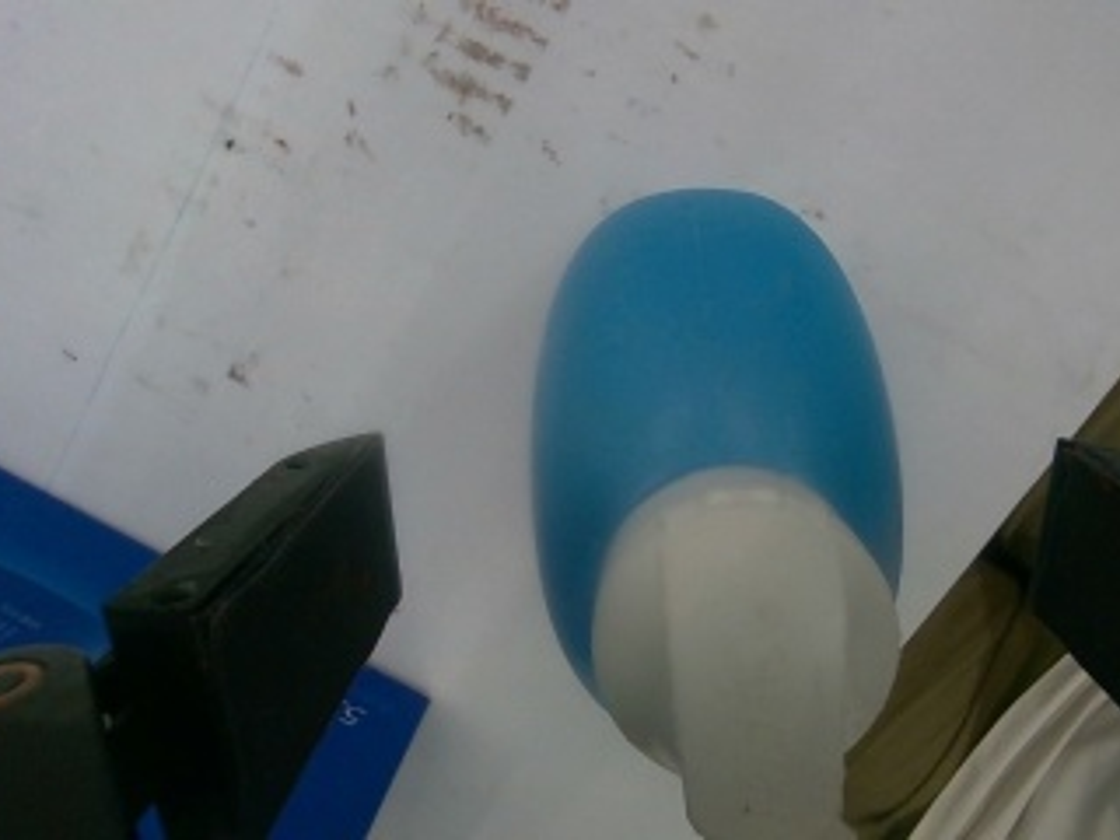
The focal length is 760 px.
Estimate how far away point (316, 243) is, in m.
0.251
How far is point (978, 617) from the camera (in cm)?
40.2
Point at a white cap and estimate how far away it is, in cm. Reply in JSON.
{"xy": [747, 621], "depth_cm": 7.1}
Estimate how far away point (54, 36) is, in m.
0.238
